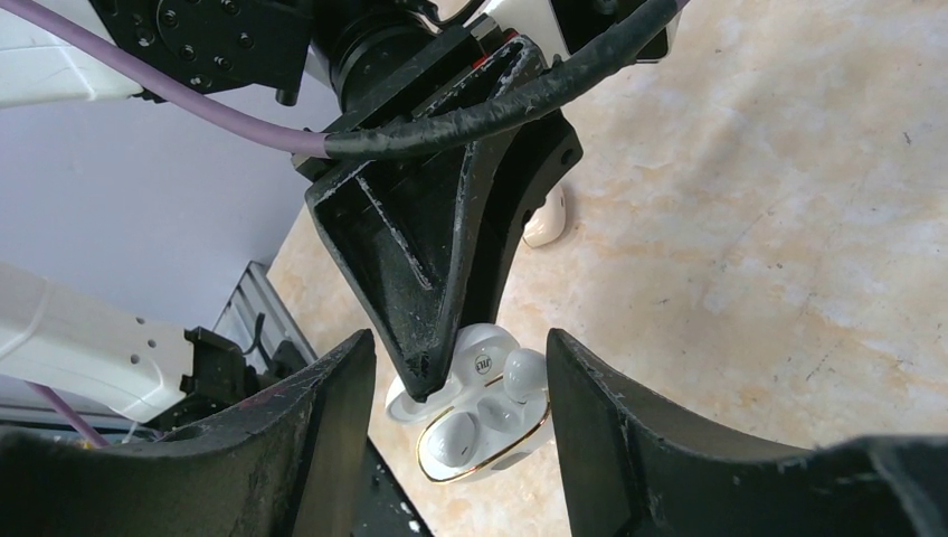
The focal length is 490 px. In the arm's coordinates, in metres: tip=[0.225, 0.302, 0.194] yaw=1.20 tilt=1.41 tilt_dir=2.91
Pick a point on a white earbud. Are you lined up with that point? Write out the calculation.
White earbud: pixel (524, 368)
Going straight down, the gripper lands at: (483, 347)
Error right in the image ≈ 0.009 m
Error up in the image ≈ -0.006 m
Image right, in the arm's axes = (cos(yaw), sin(yaw)) = (cos(1.20), sin(1.20)) = (0.362, 0.932)
Image up, in the arm's axes = (-sin(yaw), cos(yaw)) = (-0.932, 0.362)
Move = error right · image right + error up · image up = 0.009 · (0.362, 0.932) + (-0.006) · (-0.932, 0.362) = (0.009, 0.006) m
Goal = tip + move = (0.225, 0.302) + (0.009, 0.006) = (0.234, 0.308) m
Distance to move = √(0.009² + 0.006²) = 0.011 m
Lined up (within 0.02 m)? 0.011 < 0.02, so yes
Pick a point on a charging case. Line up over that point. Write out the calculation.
Charging case: pixel (511, 424)
Going straight down, the gripper lands at: (483, 347)
Error right in the image ≈ -0.001 m
Error up in the image ≈ -0.022 m
Image right, in the arm's axes = (cos(yaw), sin(yaw)) = (cos(1.20), sin(1.20)) = (0.362, 0.932)
Image up, in the arm's axes = (-sin(yaw), cos(yaw)) = (-0.932, 0.362)
Move = error right · image right + error up · image up = -0.001 · (0.362, 0.932) + (-0.022) · (-0.932, 0.362) = (0.020, -0.009) m
Goal = tip + move = (0.225, 0.302) + (0.020, -0.009) = (0.245, 0.293) m
Distance to move = √(0.020² + (-0.009)²) = 0.022 m
Lined up already (within 0.02 m)? 0.022 ≥ 0.02, so no
